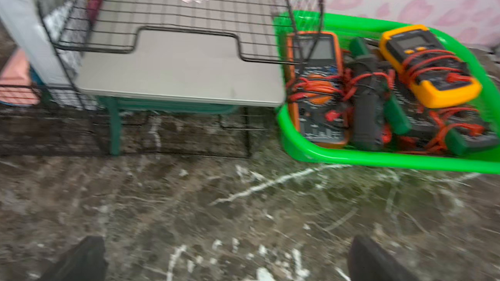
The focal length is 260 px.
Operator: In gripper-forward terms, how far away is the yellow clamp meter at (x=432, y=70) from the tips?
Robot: 280 millimeters
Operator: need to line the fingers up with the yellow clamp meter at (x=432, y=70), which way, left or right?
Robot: right
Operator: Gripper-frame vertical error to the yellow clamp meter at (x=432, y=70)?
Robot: down 37 millimeters
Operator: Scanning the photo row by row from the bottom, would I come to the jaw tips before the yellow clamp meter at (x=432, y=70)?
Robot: yes
